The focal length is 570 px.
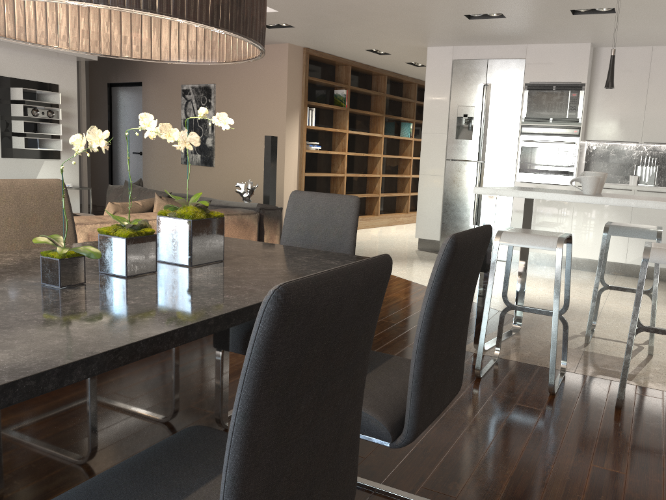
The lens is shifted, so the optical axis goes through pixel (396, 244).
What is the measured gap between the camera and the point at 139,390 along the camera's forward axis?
171 centimetres

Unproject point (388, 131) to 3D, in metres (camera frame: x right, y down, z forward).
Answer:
(-0.12, -1.92, 9.77)

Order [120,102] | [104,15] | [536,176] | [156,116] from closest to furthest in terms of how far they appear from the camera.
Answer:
[104,15]
[536,176]
[156,116]
[120,102]

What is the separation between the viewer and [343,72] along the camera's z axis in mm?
8350

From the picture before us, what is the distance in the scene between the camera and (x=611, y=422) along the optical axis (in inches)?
104

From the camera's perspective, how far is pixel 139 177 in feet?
30.9

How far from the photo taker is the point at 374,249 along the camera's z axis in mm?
7120

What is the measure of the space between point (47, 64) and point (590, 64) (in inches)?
250

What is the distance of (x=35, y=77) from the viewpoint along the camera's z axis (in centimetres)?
672

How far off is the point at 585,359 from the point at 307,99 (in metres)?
5.82

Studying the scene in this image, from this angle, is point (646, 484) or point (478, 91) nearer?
point (646, 484)

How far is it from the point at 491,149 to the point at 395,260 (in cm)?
175

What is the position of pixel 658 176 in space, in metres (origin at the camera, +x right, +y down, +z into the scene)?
(3.02, -0.78, 6.59)

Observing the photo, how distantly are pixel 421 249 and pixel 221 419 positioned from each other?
5379 mm

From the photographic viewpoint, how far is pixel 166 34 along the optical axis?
58.4 inches

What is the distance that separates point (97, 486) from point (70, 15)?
3.39ft

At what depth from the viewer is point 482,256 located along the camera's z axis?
1.66 meters

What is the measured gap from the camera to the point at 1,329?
112 centimetres

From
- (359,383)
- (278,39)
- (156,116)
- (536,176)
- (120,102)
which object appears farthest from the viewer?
(120,102)

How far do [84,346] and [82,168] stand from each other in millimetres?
7690

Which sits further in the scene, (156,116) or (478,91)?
(156,116)

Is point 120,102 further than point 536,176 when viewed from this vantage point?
Yes

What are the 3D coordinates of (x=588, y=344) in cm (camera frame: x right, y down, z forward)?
(127, 66, 378)
